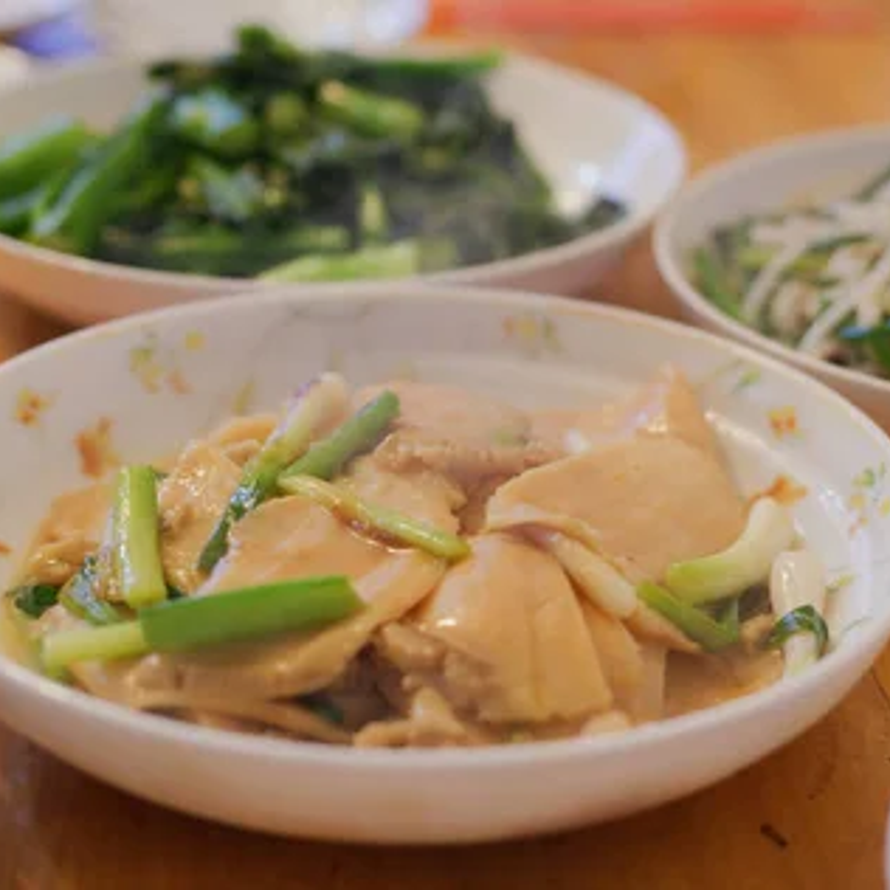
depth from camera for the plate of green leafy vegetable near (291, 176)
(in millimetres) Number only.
624
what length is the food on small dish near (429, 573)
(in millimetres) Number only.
154
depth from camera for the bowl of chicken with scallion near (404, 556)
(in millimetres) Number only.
395
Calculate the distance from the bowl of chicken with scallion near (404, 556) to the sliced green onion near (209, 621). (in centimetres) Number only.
4.5
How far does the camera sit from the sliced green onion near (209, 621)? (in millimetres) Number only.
366
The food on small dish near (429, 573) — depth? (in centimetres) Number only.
38.8
